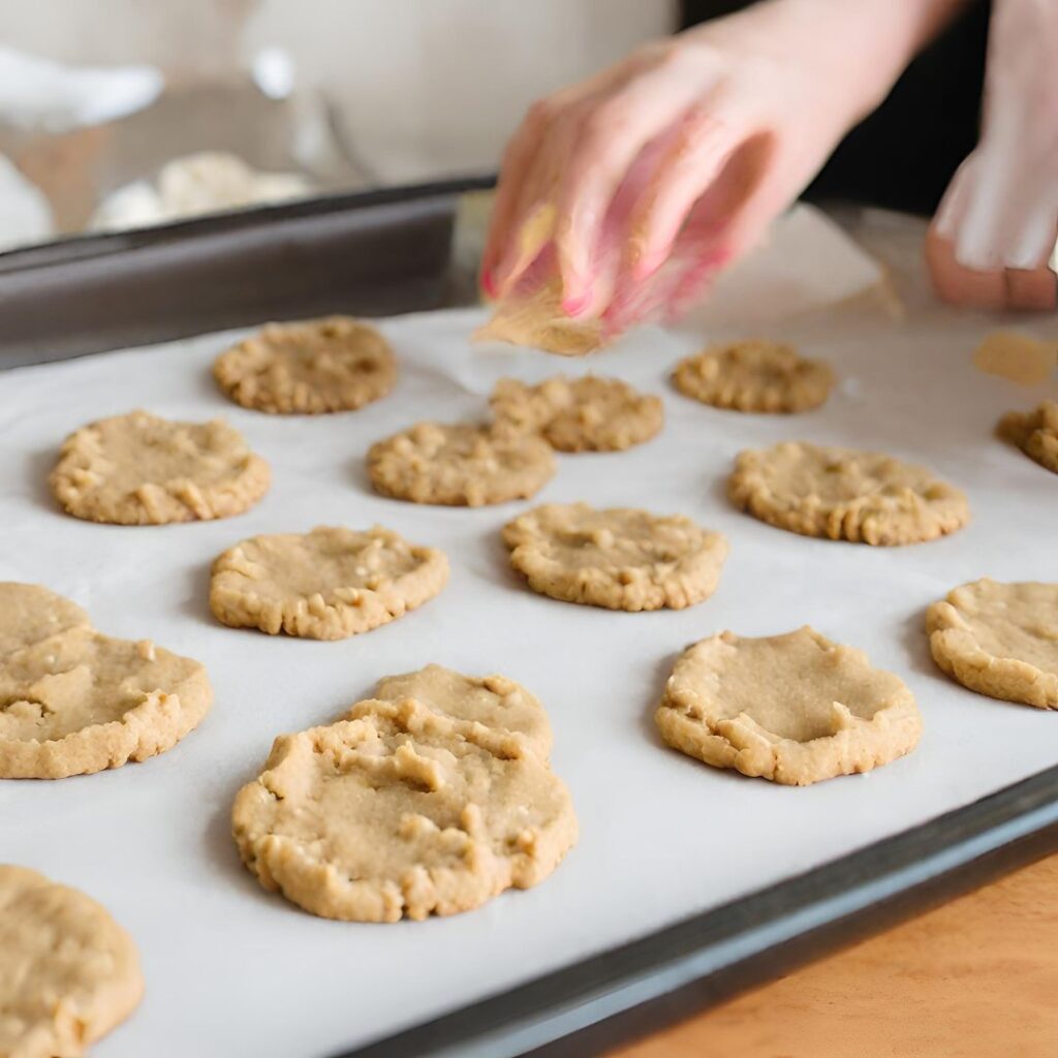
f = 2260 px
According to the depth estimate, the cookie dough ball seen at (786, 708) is 55.5 centimeters from the camera.
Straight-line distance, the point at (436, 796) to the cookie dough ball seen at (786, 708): 9.7 centimeters.
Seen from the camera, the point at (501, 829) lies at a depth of 50.0 centimeters.
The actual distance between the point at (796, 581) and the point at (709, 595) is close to 2.8 centimeters.
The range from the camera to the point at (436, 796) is 50.8 centimeters.
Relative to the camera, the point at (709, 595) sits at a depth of 60.9 centimeters.
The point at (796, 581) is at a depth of 62.0 centimeters.
